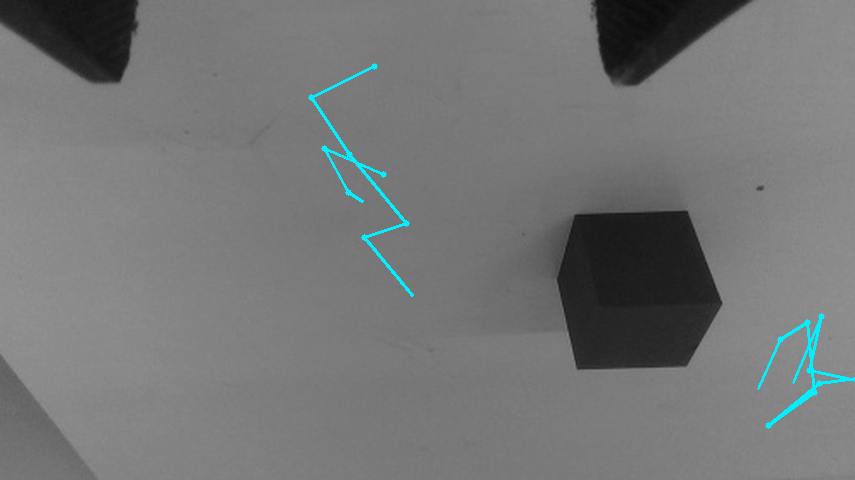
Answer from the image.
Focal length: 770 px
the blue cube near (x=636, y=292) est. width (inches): 2.8
